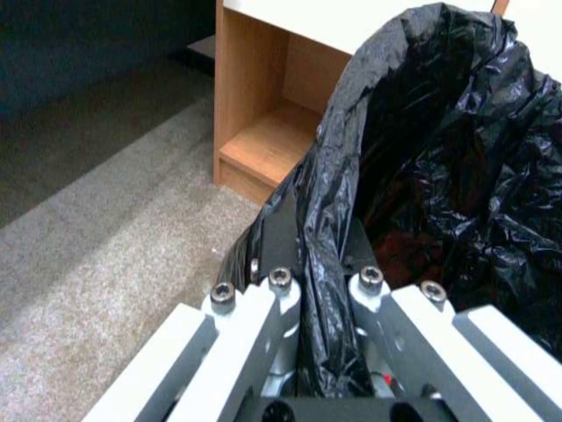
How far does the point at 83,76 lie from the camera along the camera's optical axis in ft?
1.278

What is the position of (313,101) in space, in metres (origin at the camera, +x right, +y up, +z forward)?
(0.091, 0.221, 0.766)

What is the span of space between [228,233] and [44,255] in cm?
29.1

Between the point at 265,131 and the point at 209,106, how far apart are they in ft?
0.876

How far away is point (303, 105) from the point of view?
2.561 feet

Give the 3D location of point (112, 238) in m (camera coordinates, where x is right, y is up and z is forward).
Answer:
(-0.288, -0.035, 0.494)

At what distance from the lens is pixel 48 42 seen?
13.27 inches

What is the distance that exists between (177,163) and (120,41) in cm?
25.0

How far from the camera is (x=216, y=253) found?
1.645 ft

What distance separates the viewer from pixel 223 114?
554 millimetres

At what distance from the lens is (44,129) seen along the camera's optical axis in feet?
2.153

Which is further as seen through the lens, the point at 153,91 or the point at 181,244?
the point at 153,91

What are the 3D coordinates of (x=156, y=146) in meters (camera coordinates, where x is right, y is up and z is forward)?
(-0.291, 0.116, 0.678)

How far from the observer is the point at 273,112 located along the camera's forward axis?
2.351ft

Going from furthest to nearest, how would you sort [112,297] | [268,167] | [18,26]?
[268,167]
[112,297]
[18,26]

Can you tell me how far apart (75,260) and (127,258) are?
77 millimetres

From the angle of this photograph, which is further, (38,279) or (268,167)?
(268,167)

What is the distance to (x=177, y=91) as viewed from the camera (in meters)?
0.866

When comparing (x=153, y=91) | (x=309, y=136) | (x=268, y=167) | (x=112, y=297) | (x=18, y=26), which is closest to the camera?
(x=18, y=26)

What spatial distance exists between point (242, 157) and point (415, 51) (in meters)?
0.456

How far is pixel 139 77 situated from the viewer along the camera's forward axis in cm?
88.6

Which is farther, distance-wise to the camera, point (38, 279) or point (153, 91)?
point (153, 91)

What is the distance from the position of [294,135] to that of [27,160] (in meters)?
0.560
